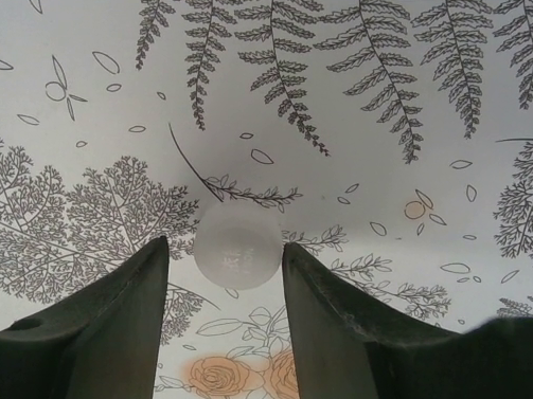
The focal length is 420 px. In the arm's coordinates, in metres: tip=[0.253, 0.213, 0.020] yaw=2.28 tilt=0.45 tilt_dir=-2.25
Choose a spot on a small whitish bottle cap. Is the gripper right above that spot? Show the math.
Small whitish bottle cap: pixel (236, 251)
Spot straight below the gripper: (225, 249)
Offset right in the image: about 0.005 m
Offset up in the image: about 0.002 m
Image right, in the arm's axes = (cos(yaw), sin(yaw)) = (cos(2.28), sin(2.28)) = (-0.651, 0.759)
Image up, in the arm's axes = (-sin(yaw), cos(yaw)) = (-0.759, -0.651)
Move = offset right * image right + offset up * image up = 0.005 * (-0.651, 0.759) + 0.002 * (-0.759, -0.651) = (-0.005, 0.002) m
New position = tip + move = (0.253, 0.213) + (-0.005, 0.002) = (0.248, 0.215) m
Distance to move = sqrt((-0.005)^2 + 0.002^2) = 0.005 m
Lined up (within 0.02 m)? 0.005 < 0.02, so yes
